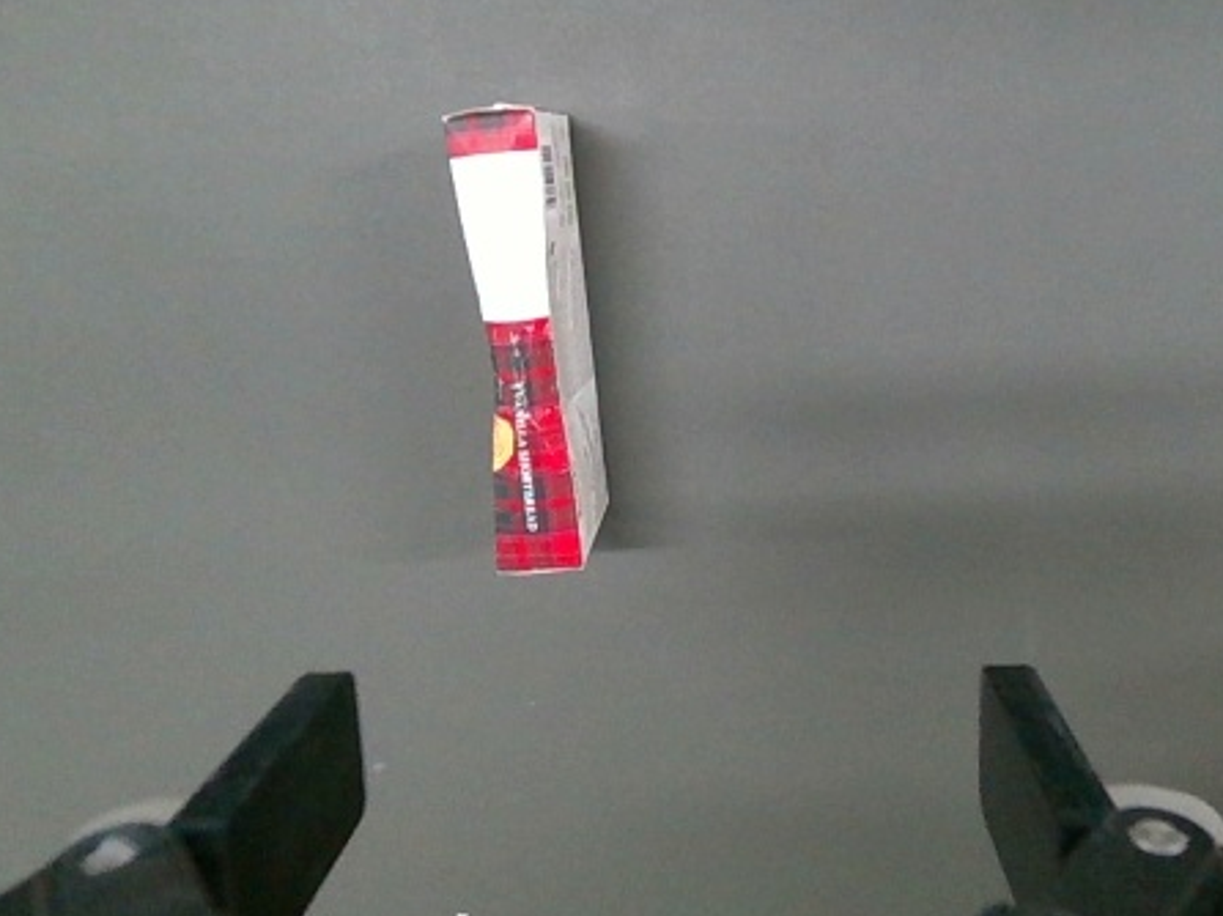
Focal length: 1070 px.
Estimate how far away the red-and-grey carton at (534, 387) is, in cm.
48.4
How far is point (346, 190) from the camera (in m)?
0.516
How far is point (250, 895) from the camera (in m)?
0.111
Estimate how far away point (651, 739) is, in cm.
57.8
